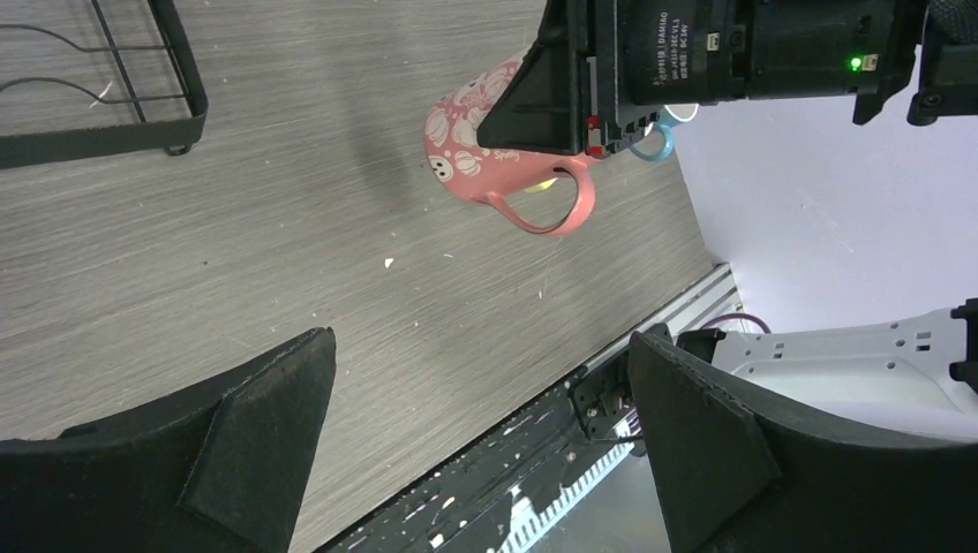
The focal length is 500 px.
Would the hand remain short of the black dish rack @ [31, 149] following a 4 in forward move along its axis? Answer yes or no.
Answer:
Yes
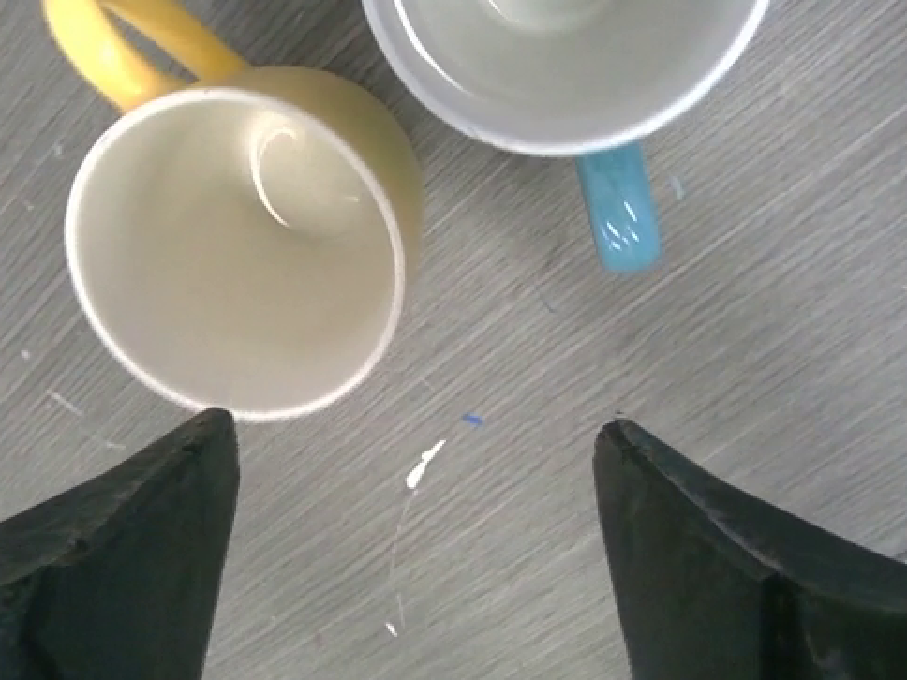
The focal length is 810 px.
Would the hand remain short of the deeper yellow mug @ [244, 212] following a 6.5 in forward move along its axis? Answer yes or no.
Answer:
No
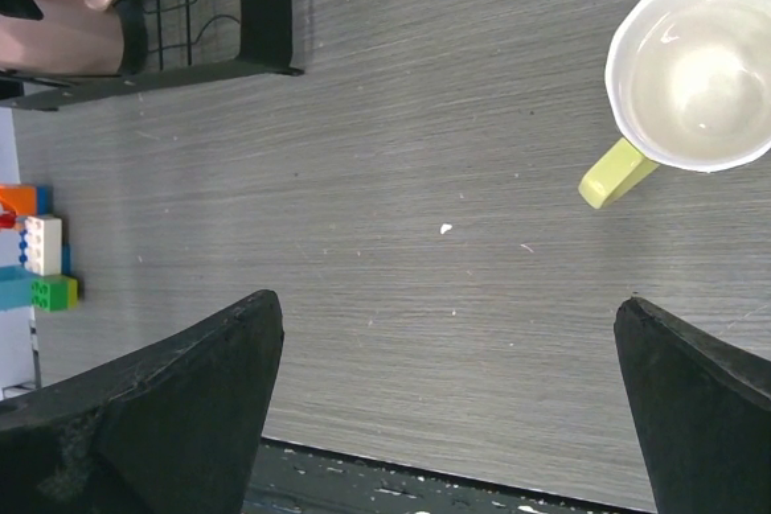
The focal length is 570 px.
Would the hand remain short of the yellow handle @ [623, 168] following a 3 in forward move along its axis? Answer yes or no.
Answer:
Yes
